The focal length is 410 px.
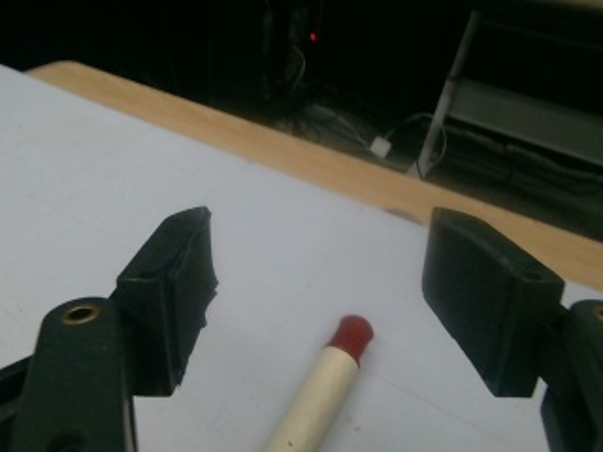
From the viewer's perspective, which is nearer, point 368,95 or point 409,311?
point 409,311

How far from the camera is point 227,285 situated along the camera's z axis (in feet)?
0.926

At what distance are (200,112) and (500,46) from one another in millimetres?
1226

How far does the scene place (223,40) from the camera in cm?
144.0

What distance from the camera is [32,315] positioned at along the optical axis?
0.246 m

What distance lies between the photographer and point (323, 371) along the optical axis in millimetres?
218

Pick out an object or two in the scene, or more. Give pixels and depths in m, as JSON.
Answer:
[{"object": "red-tipped handle", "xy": [330, 371], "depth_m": 0.218}]

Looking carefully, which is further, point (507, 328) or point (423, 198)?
point (423, 198)

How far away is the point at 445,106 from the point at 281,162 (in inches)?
47.52

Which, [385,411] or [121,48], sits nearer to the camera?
[385,411]

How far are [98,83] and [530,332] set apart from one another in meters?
0.595

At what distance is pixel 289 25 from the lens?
1.670m

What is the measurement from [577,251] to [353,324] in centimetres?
25.2

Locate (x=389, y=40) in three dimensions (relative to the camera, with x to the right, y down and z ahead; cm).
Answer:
(33.5, -71.2, 157.9)

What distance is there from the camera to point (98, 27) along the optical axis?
1.221 m

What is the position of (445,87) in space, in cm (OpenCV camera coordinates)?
(49.7, -47.9, 143.1)

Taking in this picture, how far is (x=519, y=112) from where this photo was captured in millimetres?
1419

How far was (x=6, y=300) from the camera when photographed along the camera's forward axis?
25.2 centimetres
